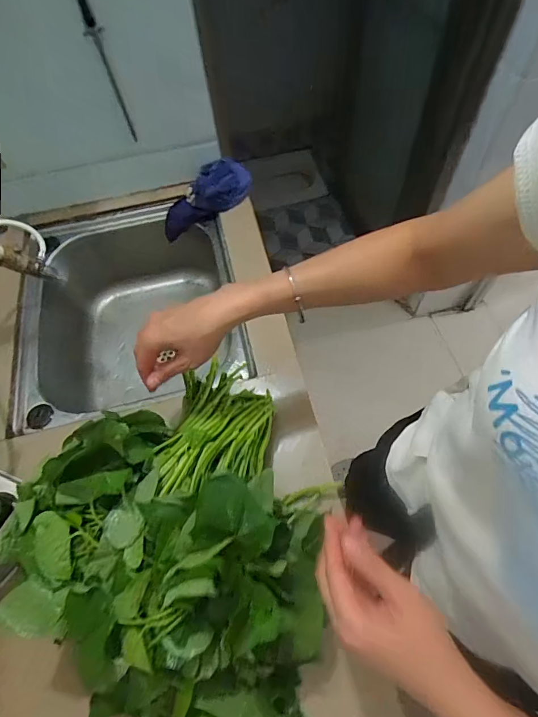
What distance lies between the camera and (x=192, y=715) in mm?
387

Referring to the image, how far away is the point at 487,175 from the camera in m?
1.071

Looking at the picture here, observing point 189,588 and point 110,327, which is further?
point 110,327

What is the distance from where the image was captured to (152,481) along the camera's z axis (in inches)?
17.13

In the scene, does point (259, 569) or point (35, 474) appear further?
point (35, 474)

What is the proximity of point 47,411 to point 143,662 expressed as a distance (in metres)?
0.422

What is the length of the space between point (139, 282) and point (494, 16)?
3.080 feet

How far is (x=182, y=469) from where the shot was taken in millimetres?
447

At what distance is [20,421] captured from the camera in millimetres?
612

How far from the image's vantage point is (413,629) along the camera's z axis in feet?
0.958

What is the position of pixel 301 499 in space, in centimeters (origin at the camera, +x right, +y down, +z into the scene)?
(4.1, 17.7, 50.6)

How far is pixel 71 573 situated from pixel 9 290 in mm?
548

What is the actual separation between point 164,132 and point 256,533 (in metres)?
0.680

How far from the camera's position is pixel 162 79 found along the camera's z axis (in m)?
0.651

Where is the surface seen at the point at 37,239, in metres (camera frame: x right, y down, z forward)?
(-0.344, -0.177, 0.601)

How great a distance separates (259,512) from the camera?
0.401m

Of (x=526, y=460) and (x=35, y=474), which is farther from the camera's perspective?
(x=35, y=474)

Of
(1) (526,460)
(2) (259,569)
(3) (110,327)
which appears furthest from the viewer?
(3) (110,327)

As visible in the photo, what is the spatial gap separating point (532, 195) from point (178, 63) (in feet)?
2.161

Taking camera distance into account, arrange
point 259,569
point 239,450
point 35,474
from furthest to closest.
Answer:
point 35,474 > point 239,450 > point 259,569

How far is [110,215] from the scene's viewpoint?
797 millimetres

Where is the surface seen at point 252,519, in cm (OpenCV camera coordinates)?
(-1.6, 15.7, 39.4)

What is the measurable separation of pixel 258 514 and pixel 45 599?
0.210 metres
